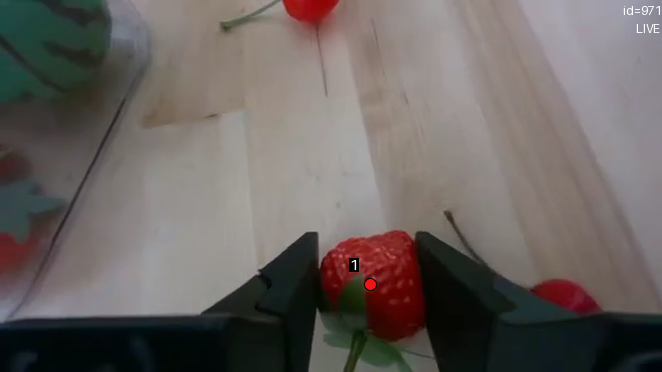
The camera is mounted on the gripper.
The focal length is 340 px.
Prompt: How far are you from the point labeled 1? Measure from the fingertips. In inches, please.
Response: 0.9

